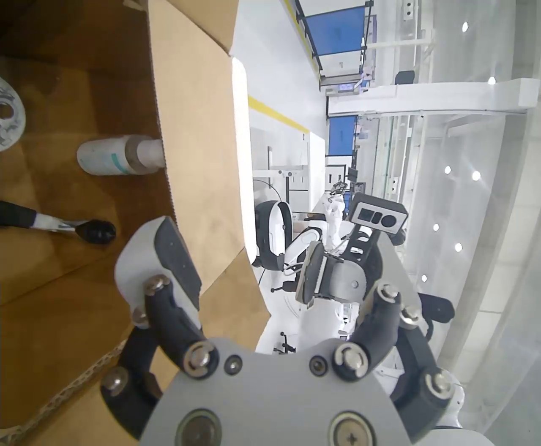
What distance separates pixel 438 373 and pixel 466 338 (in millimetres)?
7160

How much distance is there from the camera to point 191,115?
0.157 metres

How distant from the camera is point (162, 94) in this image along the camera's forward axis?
0.127m

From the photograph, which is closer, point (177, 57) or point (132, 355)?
point (132, 355)

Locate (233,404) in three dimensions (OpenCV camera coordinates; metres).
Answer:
(-0.011, 0.047, 0.049)

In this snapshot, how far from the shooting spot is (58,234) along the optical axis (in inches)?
7.77

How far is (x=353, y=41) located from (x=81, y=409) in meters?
4.924

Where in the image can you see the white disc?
[7, 114]

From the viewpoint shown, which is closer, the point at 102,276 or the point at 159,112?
the point at 159,112

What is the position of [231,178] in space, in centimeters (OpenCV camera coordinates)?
(-5.1, -5.0, 22.8)

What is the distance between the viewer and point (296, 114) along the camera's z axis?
11.042 feet

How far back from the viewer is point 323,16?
2855mm

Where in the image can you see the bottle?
(106,159)

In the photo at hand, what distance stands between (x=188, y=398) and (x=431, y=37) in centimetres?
715.5

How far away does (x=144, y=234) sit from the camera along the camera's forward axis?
0.086 meters

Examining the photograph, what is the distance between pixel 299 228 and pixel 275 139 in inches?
47.29

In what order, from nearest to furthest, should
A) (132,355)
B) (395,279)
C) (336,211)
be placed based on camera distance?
1. (132,355)
2. (395,279)
3. (336,211)

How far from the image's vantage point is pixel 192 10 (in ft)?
0.477

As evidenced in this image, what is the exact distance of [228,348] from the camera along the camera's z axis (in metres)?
0.062
